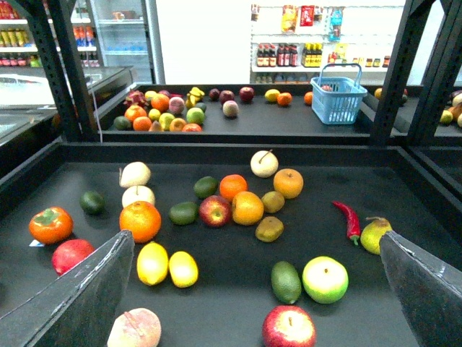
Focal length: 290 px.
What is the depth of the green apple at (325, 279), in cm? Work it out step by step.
True size ~ 9.0 cm
Endpoints: (309, 296), (340, 264)
Apparent size = sqrt((340 - 309)**2 + (296 - 264)**2) = 45 px
Depth = focal length * true size / apparent size = 290 * 9.0 / 45 = 58.0 cm
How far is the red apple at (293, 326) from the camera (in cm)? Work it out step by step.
True size ~ 8.4 cm
Endpoints: (263, 326), (314, 326)
Apparent size = 314 - 263 = 51 px
Depth = focal length * true size / apparent size = 290 * 8.4 / 51 = 47.8 cm
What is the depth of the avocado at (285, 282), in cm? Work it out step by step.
True size ~ 5.9 cm
Endpoints: (271, 284), (300, 281)
Apparent size = sqrt((300 - 271)**2 + (284 - 281)**2) = 29 px
Depth = focal length * true size / apparent size = 290 * 5.9 / 29 = 59.0 cm
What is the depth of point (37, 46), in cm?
86.2
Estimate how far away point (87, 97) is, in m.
1.001
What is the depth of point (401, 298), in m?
0.088
